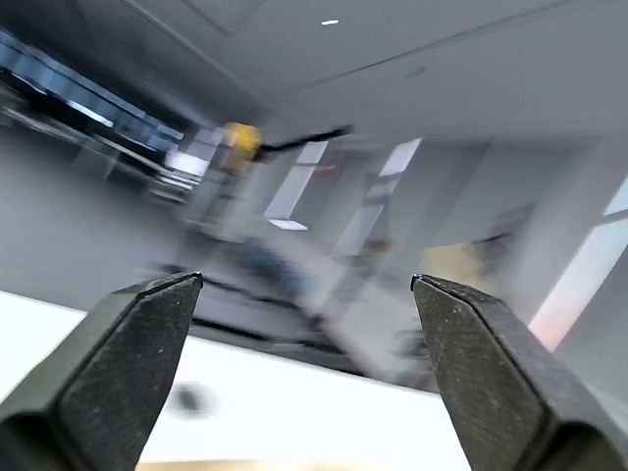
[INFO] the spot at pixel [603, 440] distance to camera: 4 centimeters
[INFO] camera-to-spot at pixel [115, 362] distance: 6 centimeters
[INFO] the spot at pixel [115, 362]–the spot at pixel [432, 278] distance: 8 centimeters
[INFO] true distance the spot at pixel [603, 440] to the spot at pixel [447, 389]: 4 centimeters
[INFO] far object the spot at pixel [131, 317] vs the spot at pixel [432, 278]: the spot at pixel [432, 278]
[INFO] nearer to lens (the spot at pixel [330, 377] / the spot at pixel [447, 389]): the spot at pixel [447, 389]
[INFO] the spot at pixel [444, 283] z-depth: 8 centimeters
